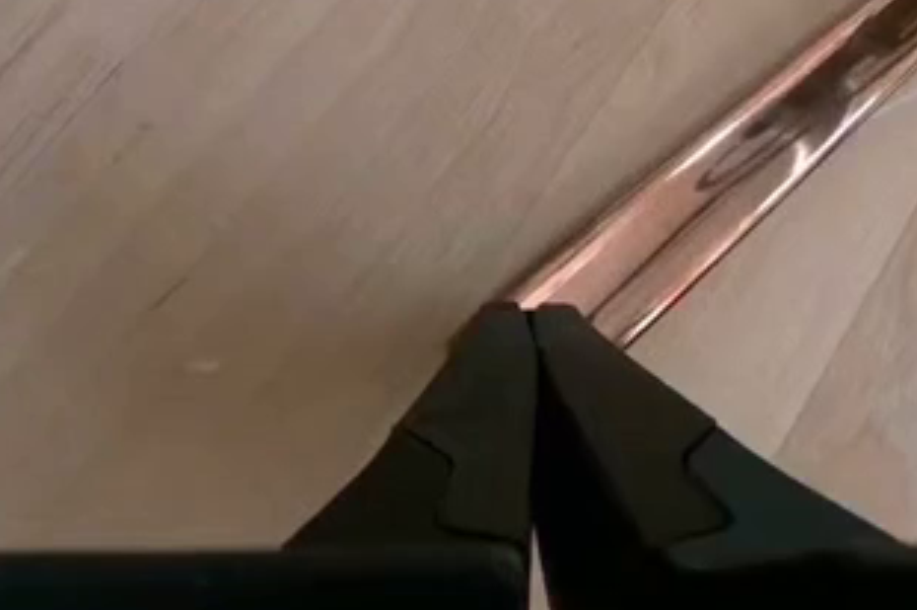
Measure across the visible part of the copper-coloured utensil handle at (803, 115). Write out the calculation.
Physical size ≈ 1.2 cm
Endpoints: (773, 79), (832, 149)
Size in the image = √((832 - 773)² + (149 - 79)²) = 92 px
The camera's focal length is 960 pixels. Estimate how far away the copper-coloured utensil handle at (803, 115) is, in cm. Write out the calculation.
Depth = focal length · physical size / size in the image = 960 · 1.2 / 92 = 12.5 cm
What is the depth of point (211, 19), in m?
0.106
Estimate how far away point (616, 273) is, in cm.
11.6
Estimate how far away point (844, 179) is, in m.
0.122
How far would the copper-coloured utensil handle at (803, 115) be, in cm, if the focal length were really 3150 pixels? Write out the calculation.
Depth = focal length · physical size / size in the image = 3150 · 1.2 / 92 = 41.1 cm
